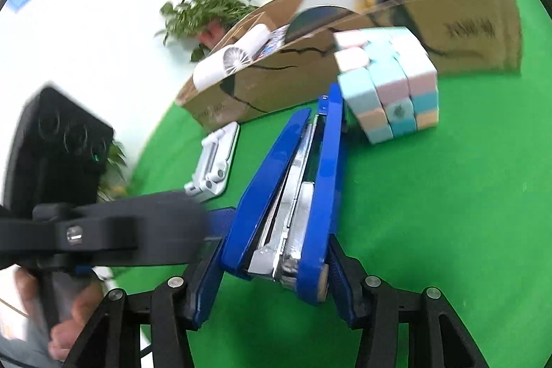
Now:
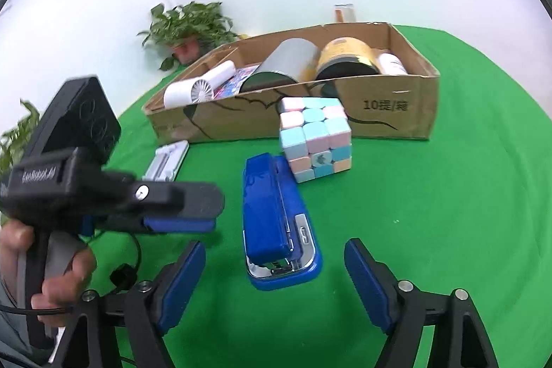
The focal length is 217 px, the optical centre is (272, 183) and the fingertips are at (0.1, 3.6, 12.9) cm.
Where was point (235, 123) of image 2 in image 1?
[288, 85]
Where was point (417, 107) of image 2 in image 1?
[503, 31]
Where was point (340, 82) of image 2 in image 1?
[411, 4]
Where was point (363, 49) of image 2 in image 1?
out of view
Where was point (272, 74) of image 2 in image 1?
[321, 10]
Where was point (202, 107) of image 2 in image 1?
[241, 76]
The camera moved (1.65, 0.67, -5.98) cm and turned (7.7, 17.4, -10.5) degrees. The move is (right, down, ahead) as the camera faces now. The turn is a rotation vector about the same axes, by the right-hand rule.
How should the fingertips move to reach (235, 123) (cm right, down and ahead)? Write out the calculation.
In image 1: (288, 85)
Lens distortion: small
With the camera's turn undone = (288, 85) rotated by (-7.7, -17.4, 10.5) degrees = (237, 116)
Disparity in y = 116 − 123 = -7 px, too small to triangulate
Estimated depth ≈ 26.5 cm
Right of the camera ≈ -4.8 cm
Down from the camera ≈ -7.7 cm
Offset = (right, down, depth) − fingertips = (-4.8, -7.7, 26.5) − (0.1, 3.6, 12.9) = (-4.9, -11.3, 13.6) cm
Between the fingers? no
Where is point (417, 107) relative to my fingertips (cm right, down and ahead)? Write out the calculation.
In image 1: (503, 31)
Lens distortion: too large to triangulate
Estimated depth ≈ 17.7 cm
Right of the camera ≈ 14.9 cm
Down from the camera ≈ -7.8 cm
Offset = (right, down, depth) − fingertips = (14.9, -7.8, 17.7) − (0.1, 3.6, 12.9) = (14.8, -11.4, 4.8) cm
Between the fingers? no
